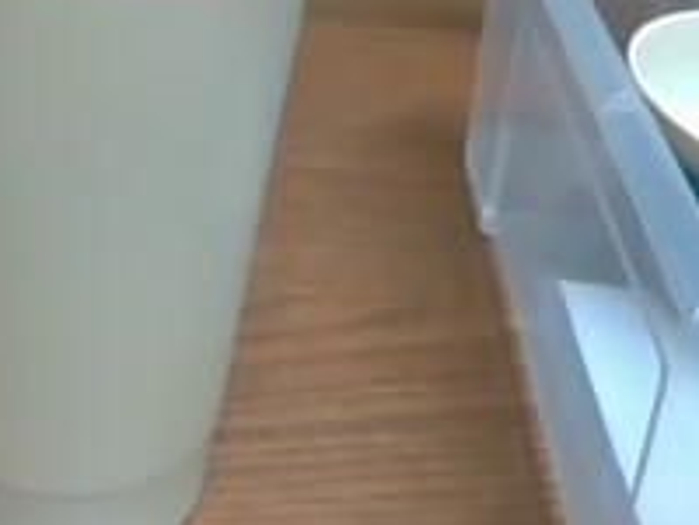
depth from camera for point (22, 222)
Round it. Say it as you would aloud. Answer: Twenty-three centimetres.
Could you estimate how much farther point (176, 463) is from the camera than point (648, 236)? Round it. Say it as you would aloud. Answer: Seven centimetres.
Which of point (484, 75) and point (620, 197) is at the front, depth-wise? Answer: Point (620, 197).
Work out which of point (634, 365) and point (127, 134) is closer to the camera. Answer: Point (127, 134).
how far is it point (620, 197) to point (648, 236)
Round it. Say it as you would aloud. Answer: Two centimetres.
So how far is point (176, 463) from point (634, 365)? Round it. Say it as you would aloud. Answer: Twelve centimetres.
